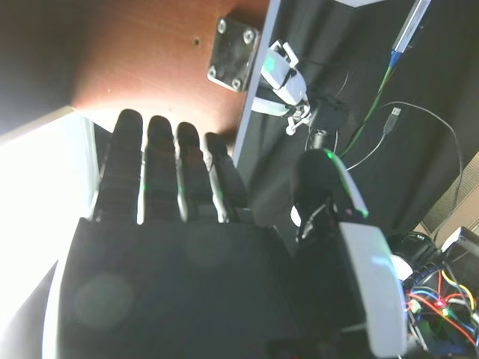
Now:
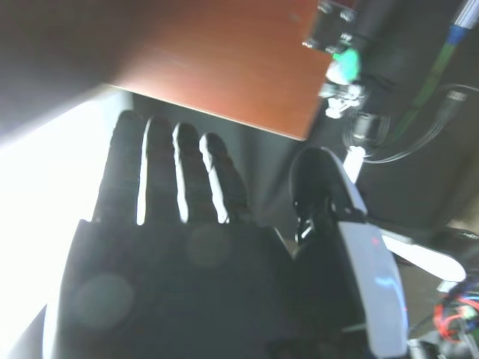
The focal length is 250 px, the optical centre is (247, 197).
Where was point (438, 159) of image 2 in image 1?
[392, 170]
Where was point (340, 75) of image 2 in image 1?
[289, 95]
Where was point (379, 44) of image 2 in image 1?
[330, 67]
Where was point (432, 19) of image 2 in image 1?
[375, 45]
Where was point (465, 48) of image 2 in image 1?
[405, 71]
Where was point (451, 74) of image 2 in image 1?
[395, 93]
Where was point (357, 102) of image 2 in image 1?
[306, 120]
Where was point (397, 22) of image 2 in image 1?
[344, 47]
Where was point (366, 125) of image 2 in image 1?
[319, 139]
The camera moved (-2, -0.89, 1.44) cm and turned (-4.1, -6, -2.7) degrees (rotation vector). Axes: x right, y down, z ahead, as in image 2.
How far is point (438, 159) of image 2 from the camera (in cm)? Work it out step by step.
In image 1: (392, 170)
Lens distortion: too large to triangulate
Estimated depth: about 103.1 cm
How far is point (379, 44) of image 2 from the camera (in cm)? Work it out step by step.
In image 1: (330, 67)
Lens distortion: small
Without the rotation = (330, 67) rotated by (4.1, 6, 2.7) degrees = (372, 42)
Parallax in x = 372 - 379 = -7 px, too small to triangulate
Estimated depth: about 74.2 cm
